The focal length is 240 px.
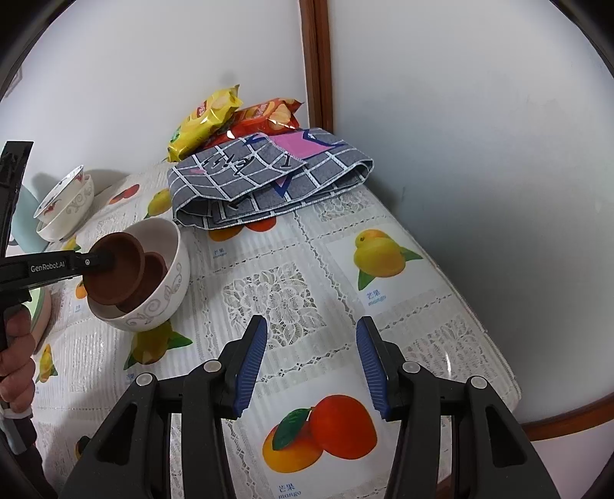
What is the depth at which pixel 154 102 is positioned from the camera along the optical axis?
0.362 m

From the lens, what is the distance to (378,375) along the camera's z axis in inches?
2.96

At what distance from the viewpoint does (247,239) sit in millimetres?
258

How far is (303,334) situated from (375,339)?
0.101 metres

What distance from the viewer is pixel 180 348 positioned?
7.17 inches

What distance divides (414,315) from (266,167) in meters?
0.261

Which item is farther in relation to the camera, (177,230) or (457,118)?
(457,118)

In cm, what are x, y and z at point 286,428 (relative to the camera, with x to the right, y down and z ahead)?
(-1.9, 12.1, 14.0)

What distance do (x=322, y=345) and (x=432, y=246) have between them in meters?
0.308

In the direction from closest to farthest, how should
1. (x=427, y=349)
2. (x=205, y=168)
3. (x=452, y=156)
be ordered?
1. (x=427, y=349)
2. (x=452, y=156)
3. (x=205, y=168)

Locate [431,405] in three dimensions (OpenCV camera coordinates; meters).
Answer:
(0.036, 0.044, 0.055)

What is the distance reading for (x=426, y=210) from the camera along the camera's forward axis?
1.213ft

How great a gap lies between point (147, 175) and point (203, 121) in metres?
0.192

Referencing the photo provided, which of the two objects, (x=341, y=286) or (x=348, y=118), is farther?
(x=348, y=118)

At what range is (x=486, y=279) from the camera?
0.279 metres

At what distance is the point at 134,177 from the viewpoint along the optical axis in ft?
1.369

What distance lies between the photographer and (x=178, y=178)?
0.263 m

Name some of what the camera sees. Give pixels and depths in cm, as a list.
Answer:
- fruit-print tablecloth (268,292): 21.2 cm
- chip bags (207,119): 34.4 cm
- white bowl (153,299): 15.2 cm
- small brown bowl (115,269): 16.3 cm
- folded checked cloth (268,180): 27.1 cm
